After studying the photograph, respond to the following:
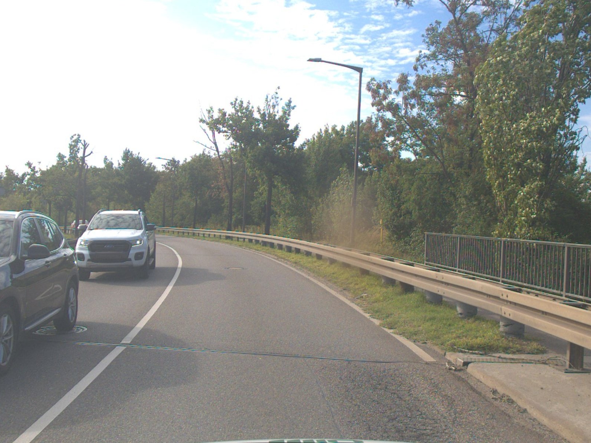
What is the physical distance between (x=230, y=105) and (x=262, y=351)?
29407 mm

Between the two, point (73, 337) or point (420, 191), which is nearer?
point (73, 337)

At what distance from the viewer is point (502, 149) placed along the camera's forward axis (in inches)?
542

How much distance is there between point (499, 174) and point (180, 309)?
8.31m

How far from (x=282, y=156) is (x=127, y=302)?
837 inches

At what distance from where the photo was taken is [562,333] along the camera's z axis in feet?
17.8

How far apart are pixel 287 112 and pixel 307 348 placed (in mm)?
26759

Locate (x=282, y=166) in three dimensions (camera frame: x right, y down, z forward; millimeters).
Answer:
(-736, -2888, 33011)

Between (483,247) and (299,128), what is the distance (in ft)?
66.2

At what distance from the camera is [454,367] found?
6300mm

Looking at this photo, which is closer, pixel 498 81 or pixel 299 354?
pixel 299 354

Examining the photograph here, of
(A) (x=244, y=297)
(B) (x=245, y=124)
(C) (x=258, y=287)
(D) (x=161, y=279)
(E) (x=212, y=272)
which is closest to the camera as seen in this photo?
(A) (x=244, y=297)

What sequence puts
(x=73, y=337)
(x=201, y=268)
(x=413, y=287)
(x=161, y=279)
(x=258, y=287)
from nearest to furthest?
(x=73, y=337), (x=413, y=287), (x=258, y=287), (x=161, y=279), (x=201, y=268)

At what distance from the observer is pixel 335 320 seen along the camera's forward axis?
9.13 m

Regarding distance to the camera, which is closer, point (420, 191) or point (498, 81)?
point (498, 81)

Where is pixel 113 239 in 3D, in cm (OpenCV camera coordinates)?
(-472, 44, 1535)

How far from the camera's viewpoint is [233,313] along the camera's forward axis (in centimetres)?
1006

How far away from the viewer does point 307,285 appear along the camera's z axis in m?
13.9

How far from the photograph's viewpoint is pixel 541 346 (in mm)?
6573

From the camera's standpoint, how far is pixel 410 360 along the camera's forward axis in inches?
262

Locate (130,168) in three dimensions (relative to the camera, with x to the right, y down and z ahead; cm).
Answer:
(-2140, -653, 7692)

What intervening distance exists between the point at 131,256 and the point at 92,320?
19.6 feet

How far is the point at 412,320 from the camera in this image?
8411mm
